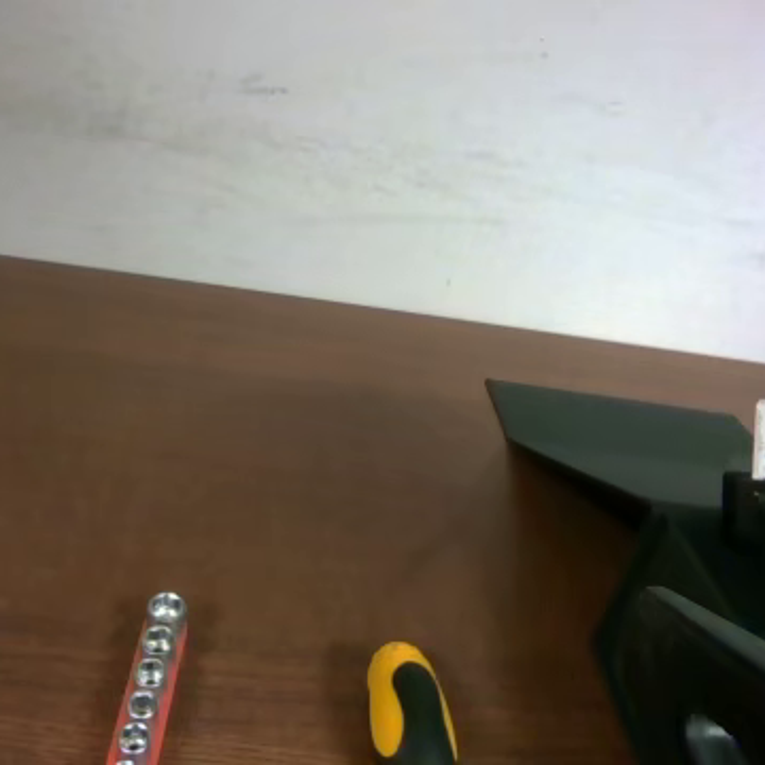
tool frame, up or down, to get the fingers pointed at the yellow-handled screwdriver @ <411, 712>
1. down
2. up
1
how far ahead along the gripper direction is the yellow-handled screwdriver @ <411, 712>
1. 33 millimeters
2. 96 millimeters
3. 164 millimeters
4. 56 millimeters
2
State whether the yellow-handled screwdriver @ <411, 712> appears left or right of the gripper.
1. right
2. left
1
